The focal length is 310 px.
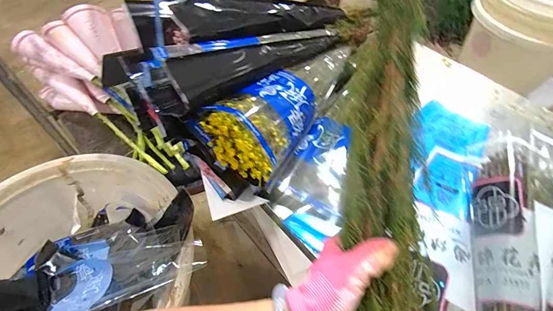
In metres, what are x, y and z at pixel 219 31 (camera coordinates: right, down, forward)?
(-0.126, -0.274, 0.691)

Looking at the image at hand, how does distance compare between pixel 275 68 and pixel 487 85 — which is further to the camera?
pixel 487 85

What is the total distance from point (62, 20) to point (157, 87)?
1097 millimetres

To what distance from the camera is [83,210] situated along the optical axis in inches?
44.63

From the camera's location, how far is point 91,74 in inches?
57.71

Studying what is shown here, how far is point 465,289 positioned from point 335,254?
0.477m

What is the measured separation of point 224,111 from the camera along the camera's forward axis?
60.5cm

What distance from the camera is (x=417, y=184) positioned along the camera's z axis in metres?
0.735

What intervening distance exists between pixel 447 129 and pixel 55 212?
1274 millimetres

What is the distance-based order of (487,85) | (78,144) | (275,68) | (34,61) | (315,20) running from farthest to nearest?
(78,144), (34,61), (487,85), (315,20), (275,68)

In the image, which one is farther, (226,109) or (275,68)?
(275,68)

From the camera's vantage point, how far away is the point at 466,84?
0.962 meters

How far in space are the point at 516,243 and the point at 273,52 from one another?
2.031 ft

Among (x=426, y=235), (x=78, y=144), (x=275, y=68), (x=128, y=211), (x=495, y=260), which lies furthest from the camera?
(x=78, y=144)

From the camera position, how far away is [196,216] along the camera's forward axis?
1482mm

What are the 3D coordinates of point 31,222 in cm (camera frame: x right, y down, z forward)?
(-81.9, 22.5, 103.9)

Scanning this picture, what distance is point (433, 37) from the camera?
2144 millimetres

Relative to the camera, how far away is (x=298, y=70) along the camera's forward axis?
30.49 inches

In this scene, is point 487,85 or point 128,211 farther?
point 128,211

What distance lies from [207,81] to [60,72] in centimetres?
126.7

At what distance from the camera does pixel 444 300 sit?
1.917ft

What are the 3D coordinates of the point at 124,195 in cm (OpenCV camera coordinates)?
(-55.0, 14.6, 112.6)

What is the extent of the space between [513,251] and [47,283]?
1.215 meters
